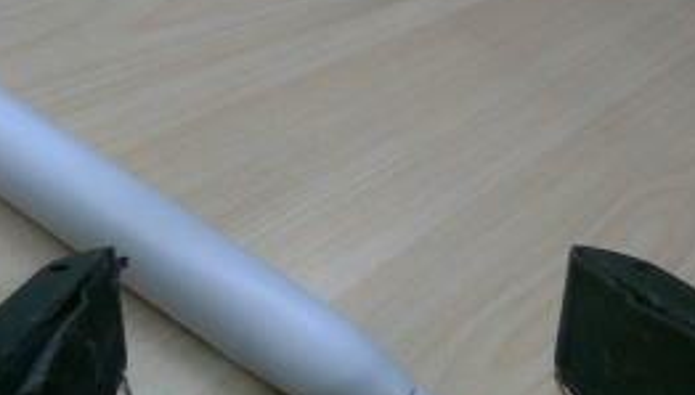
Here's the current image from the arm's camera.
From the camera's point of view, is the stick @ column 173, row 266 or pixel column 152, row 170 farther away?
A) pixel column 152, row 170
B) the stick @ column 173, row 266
A) pixel column 152, row 170
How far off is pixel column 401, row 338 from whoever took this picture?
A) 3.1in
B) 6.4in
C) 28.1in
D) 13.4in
B) 6.4in
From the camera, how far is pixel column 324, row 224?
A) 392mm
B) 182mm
B) 182mm
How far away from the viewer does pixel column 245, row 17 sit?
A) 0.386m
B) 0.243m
B) 0.243m
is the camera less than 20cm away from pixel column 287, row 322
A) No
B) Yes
B) Yes
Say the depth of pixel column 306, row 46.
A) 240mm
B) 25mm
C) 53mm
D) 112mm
A) 240mm
